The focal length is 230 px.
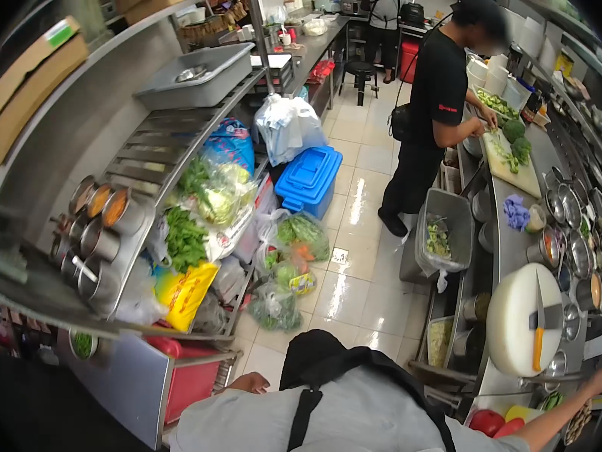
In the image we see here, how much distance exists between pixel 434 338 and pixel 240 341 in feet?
3.74

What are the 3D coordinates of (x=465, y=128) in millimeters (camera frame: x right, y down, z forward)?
(580, -353, 611)

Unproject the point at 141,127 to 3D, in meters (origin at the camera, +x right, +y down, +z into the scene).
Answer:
(-0.708, -0.445, 0.784)

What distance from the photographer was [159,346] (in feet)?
2.33

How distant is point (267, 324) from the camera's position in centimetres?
124.1

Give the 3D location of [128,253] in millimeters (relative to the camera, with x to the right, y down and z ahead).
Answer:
(-466, 69, 495)

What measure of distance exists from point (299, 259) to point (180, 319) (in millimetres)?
770

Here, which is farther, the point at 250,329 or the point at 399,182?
the point at 250,329

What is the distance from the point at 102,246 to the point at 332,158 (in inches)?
47.19

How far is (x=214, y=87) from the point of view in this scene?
2.266 feet

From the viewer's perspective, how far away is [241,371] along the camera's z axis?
123.3 centimetres

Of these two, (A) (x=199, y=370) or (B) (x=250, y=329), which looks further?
(B) (x=250, y=329)

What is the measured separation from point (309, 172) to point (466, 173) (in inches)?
37.11

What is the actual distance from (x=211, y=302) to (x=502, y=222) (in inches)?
56.30

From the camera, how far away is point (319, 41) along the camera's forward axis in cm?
149.3

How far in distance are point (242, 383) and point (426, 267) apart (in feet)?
2.93

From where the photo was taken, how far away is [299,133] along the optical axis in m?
1.12

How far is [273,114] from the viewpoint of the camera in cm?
97.5

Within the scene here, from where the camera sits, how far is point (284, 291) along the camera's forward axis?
1.27m

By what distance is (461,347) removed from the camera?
2.116 ft
